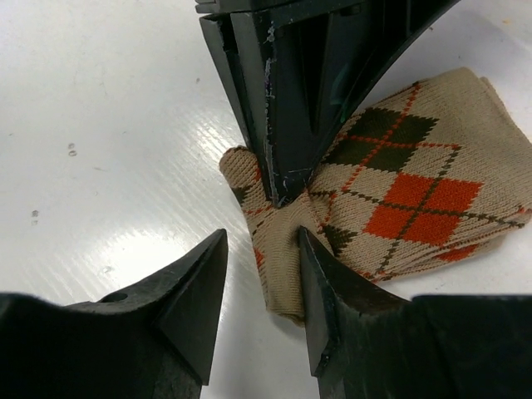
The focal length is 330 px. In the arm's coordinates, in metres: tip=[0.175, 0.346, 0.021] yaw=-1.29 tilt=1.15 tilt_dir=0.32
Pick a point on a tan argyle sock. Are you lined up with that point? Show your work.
Tan argyle sock: at (420, 187)
Where the gripper would land if it went straight down: (261, 238)
Gap right in the image ≈ 0.073 m
Gap up in the image ≈ 0.023 m
Image right, in the arm's axes = (cos(yaw), sin(yaw)) = (cos(-1.29), sin(-1.29)) = (0.277, -0.961)
Image up, in the arm's axes = (-sin(yaw), cos(yaw)) = (0.961, 0.277)
Move = gap right × image right + gap up × image up = 0.073 × (0.277, -0.961) + 0.023 × (0.961, 0.277) = (0.042, -0.064) m
Goal = tip + move = (0.175, 0.346) + (0.042, -0.064) = (0.217, 0.282) m
Length of the move = √(0.042² + (-0.064)²) = 0.077 m
Lined up (within 0.02 m)? 0.077 ≥ 0.02, so no
